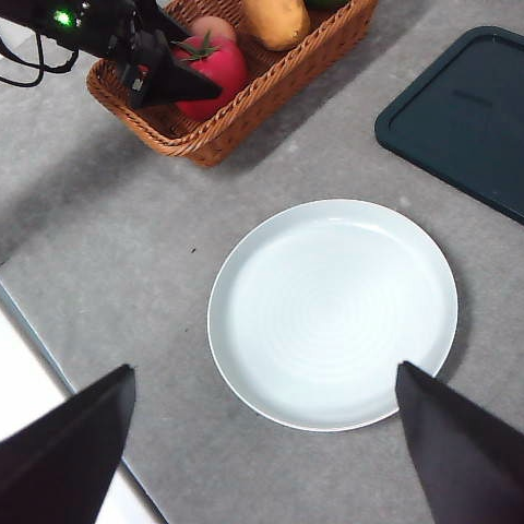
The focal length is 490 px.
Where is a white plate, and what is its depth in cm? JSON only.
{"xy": [225, 329], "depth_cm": 38.6}
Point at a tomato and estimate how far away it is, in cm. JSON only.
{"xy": [218, 66], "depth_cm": 46.5}
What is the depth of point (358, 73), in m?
0.492
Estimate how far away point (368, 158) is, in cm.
43.9
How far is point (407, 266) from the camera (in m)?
0.373
